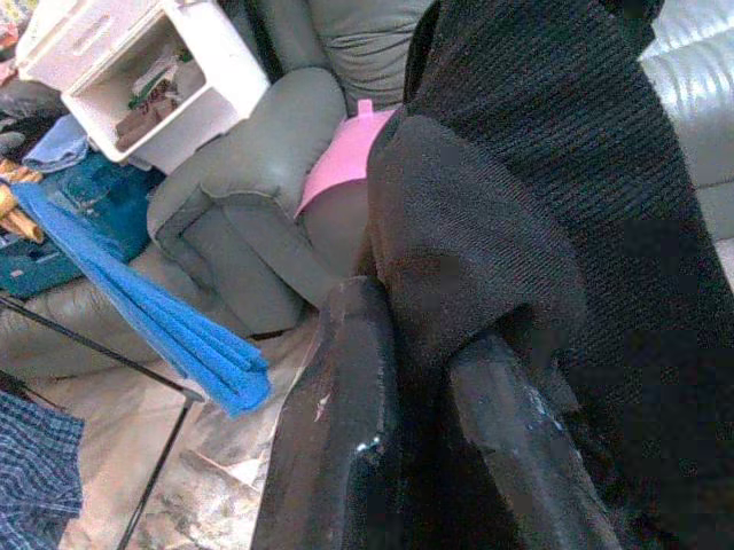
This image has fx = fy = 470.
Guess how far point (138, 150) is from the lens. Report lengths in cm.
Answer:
Roughly 106.0cm from the viewpoint.
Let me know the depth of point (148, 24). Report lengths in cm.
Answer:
Its depth is about 97.5cm.
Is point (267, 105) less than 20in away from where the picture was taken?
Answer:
Nope.
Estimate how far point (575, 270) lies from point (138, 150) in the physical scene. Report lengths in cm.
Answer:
Straight line: 117.0cm.
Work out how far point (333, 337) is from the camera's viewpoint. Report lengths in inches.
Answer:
The depth is 2.6in.
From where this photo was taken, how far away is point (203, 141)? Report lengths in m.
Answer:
About 1.100m from the camera.
